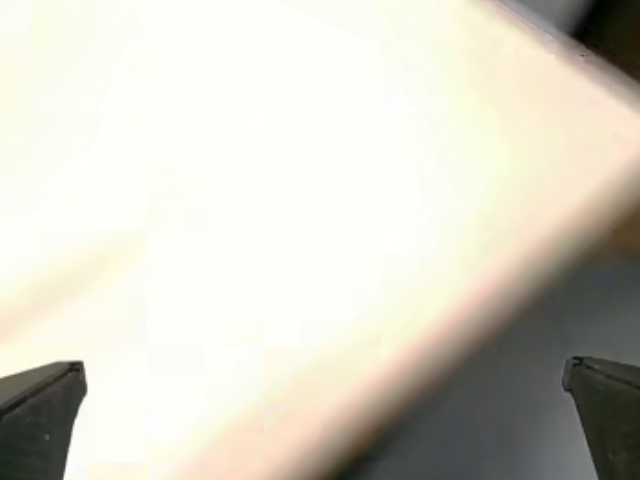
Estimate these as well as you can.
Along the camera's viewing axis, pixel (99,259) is 21 centimeters out.
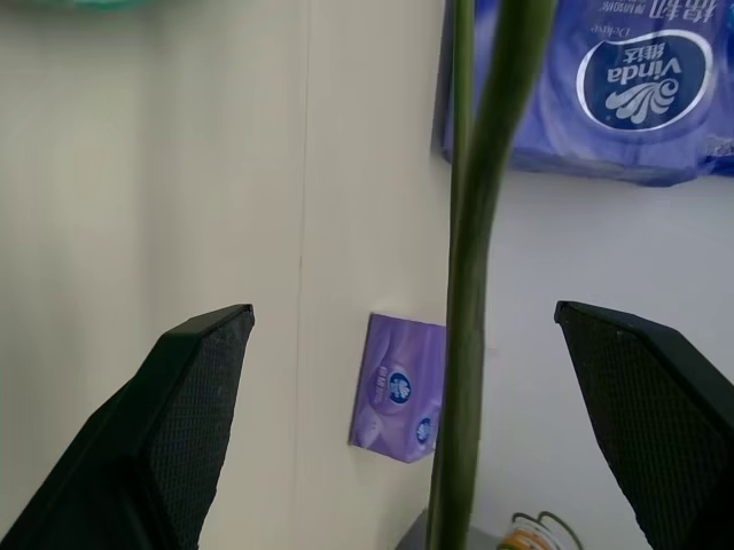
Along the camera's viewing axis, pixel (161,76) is 19 centimeters out.
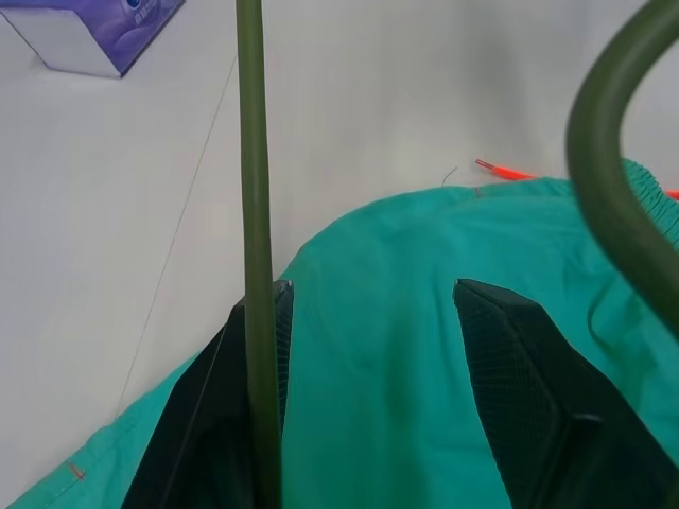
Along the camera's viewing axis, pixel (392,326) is 18 centimeters out.
